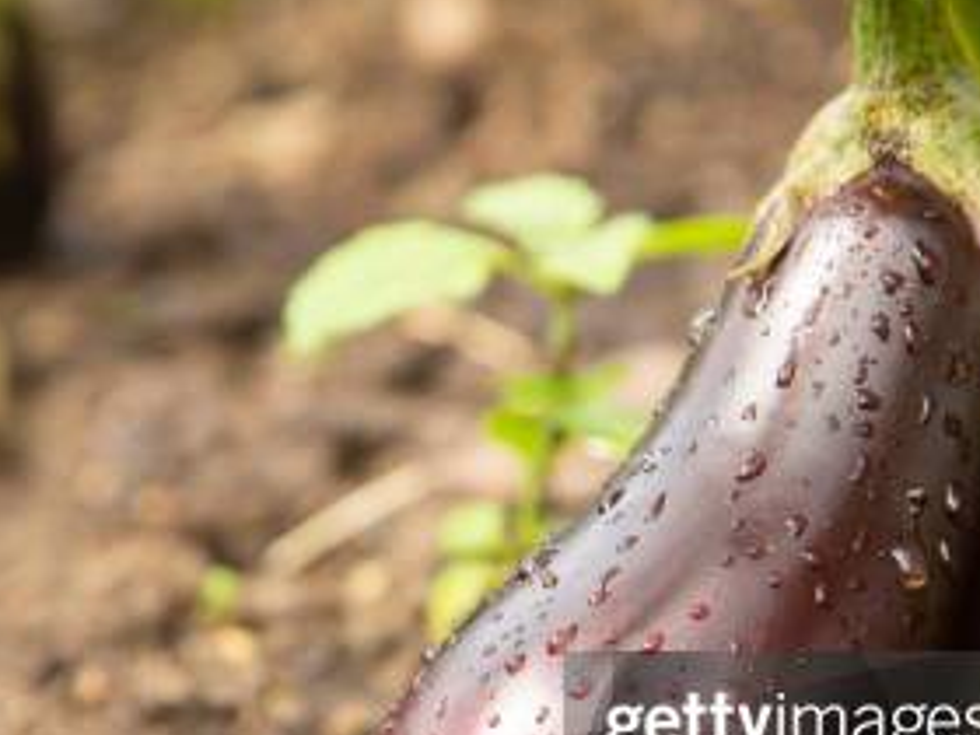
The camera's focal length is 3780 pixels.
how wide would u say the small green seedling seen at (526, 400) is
8.9 cm.
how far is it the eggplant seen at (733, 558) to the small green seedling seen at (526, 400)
13.3 cm.
